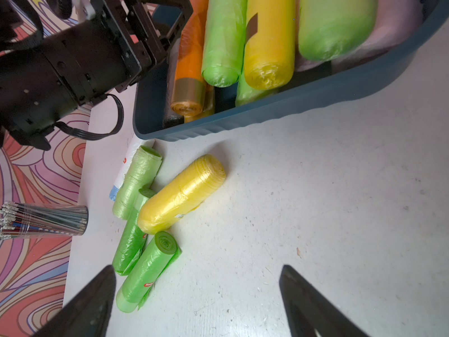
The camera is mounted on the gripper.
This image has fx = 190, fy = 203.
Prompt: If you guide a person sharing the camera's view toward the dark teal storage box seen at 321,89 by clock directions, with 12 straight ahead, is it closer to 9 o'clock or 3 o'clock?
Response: 3 o'clock

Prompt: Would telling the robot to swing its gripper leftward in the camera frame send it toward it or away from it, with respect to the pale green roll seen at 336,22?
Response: away from it

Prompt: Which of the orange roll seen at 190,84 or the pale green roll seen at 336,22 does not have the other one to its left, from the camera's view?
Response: the orange roll

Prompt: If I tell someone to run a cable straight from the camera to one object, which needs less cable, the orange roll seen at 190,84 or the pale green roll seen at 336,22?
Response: the pale green roll

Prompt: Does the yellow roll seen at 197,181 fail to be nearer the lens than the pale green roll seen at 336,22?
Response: yes

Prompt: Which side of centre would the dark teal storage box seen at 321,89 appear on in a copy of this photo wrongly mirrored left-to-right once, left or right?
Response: left

